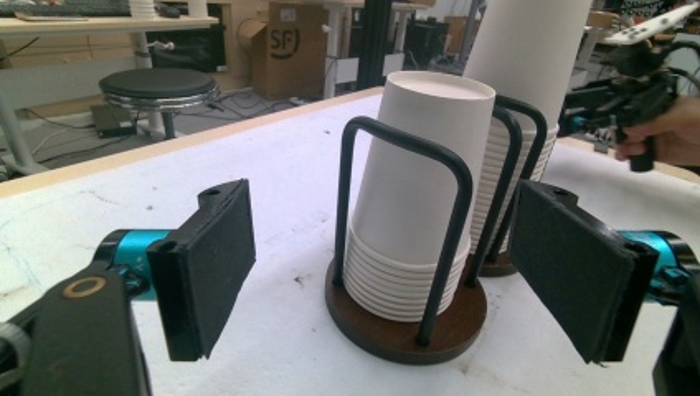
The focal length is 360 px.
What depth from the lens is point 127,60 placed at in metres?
1.647

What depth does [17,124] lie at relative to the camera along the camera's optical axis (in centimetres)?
134.9

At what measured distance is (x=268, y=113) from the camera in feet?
7.868

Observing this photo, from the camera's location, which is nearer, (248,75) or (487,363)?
(487,363)

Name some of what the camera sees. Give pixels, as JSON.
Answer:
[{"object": "dark two-ring cup holder", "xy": [405, 319]}]

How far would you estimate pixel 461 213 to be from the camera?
0.151m

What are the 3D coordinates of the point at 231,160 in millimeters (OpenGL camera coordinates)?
(-132, 41, -399)

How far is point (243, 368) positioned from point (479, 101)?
181 millimetres

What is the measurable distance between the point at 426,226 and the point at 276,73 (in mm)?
2636

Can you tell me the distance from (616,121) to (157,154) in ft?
1.641

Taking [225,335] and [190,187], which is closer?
[225,335]

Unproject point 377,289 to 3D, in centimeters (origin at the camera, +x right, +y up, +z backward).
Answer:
(1.5, -5.2, -20.4)

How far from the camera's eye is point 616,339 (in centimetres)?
7.0

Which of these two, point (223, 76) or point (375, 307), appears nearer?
point (375, 307)

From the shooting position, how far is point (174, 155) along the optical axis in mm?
396

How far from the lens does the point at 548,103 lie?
218 millimetres

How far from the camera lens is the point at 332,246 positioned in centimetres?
28.8

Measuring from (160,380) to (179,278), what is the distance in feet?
0.502
